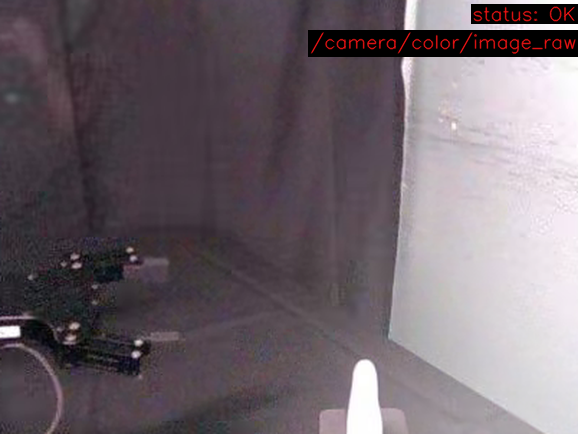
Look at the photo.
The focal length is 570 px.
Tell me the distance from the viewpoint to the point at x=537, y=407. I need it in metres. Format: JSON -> {"result_m": 0.807}
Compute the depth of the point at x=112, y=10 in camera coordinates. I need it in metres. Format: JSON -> {"result_m": 0.787}
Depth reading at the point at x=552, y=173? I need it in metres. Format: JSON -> {"result_m": 0.733}
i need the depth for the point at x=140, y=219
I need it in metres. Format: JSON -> {"result_m": 0.913}
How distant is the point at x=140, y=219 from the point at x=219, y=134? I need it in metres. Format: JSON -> {"result_m": 0.184}
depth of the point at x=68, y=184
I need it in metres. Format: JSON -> {"result_m": 0.845}
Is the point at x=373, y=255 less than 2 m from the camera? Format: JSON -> {"result": true}
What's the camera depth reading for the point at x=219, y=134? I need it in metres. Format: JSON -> {"result_m": 0.903}
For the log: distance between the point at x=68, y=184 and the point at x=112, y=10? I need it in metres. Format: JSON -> {"result_m": 0.256}
